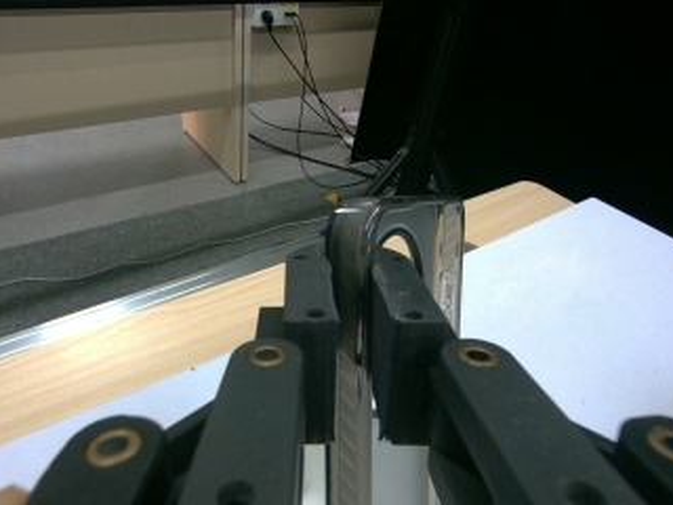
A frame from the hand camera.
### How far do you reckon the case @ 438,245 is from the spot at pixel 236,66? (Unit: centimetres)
158.5

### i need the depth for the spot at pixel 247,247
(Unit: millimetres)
1535

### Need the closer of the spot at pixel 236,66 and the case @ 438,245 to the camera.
case @ 438,245

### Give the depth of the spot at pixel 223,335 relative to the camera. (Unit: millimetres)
417

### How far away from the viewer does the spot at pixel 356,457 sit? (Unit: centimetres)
10.7

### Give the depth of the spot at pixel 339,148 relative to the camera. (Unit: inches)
85.2

